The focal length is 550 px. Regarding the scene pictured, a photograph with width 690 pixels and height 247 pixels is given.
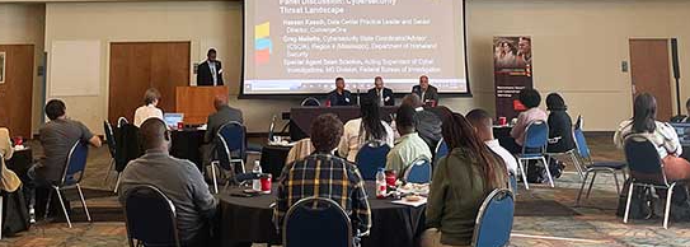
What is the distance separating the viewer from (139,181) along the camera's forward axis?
2841 mm

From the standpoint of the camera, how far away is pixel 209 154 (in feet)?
21.8

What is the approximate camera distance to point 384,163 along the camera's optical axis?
4.24 metres

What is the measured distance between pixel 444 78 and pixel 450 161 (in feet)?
27.1

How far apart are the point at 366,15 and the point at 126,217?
27.4 feet

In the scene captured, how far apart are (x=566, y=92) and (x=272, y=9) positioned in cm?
632

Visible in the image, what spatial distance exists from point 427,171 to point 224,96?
480cm

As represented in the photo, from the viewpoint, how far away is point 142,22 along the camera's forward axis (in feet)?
37.3

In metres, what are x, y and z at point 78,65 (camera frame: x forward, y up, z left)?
(11.32, 1.18, 5.43)

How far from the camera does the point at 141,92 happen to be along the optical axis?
1138 cm

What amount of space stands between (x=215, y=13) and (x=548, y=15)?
6.99m

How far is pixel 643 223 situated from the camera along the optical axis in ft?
16.0

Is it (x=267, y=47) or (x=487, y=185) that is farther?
(x=267, y=47)

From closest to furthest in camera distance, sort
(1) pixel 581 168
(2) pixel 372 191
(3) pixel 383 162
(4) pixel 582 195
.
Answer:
1. (2) pixel 372 191
2. (3) pixel 383 162
3. (4) pixel 582 195
4. (1) pixel 581 168

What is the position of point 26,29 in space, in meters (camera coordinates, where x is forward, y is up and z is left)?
(11.79, 1.98, 6.74)

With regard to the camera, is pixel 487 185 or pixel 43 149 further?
pixel 43 149

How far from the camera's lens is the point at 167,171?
9.30 ft

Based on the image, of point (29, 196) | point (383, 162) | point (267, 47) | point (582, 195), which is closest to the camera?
point (383, 162)

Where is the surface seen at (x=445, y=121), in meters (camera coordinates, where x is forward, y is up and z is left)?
(2.57, 0.01, -0.47)

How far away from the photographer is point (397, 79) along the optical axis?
1061 centimetres

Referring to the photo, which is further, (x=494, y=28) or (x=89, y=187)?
(x=494, y=28)

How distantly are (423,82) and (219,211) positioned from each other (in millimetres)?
7133

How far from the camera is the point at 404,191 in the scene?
315cm
